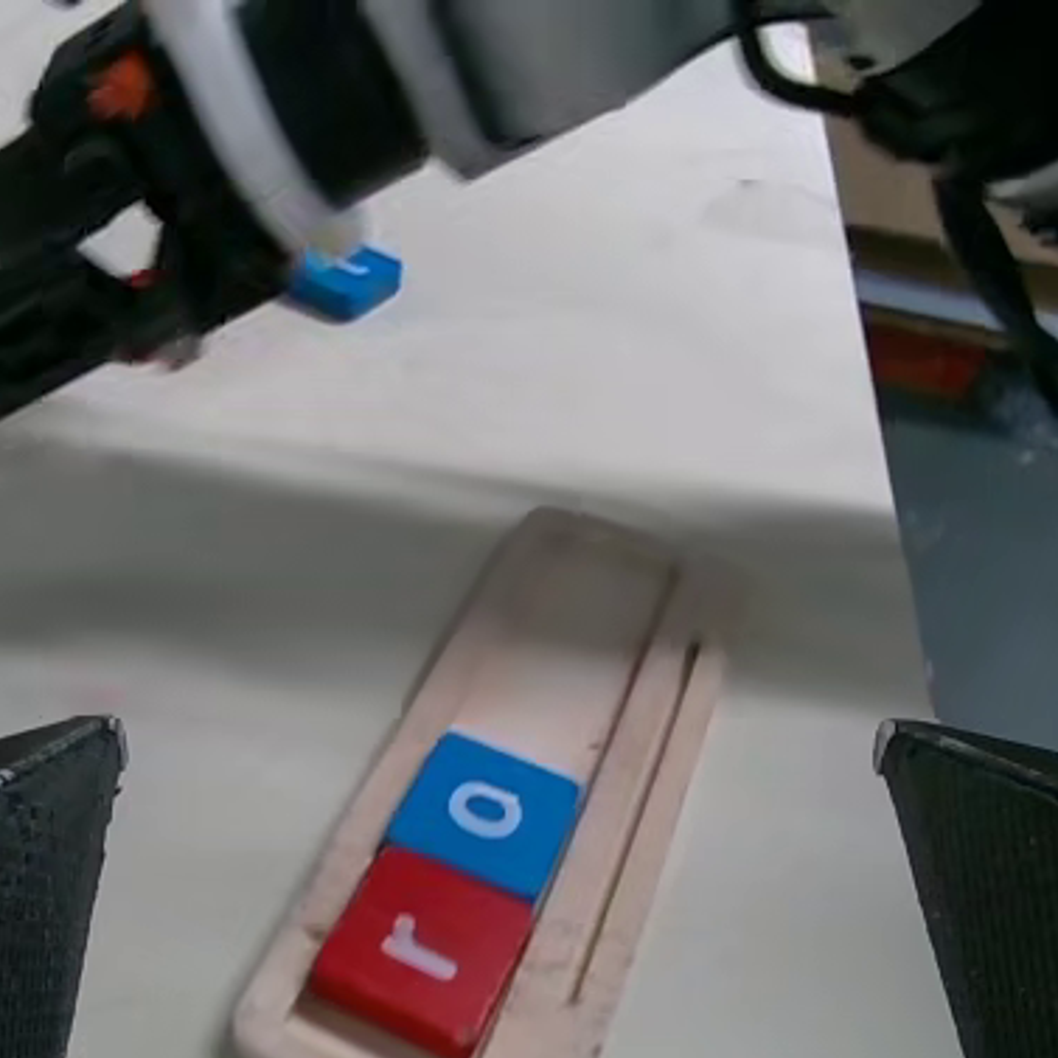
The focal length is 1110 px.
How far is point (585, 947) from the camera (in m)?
0.201
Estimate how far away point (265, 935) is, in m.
0.200
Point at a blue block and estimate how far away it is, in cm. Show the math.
Location: (486, 812)
Opposite edges: (416, 783), (563, 846)
Apparent span = √((563 - 416)² + (846 - 783)²) = 160 px
Physical span ≈ 3.1 cm
Distance = focal length × physical span / apparent span = 1110 × 3.1 / 160 = 21.5 cm
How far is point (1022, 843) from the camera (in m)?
0.080
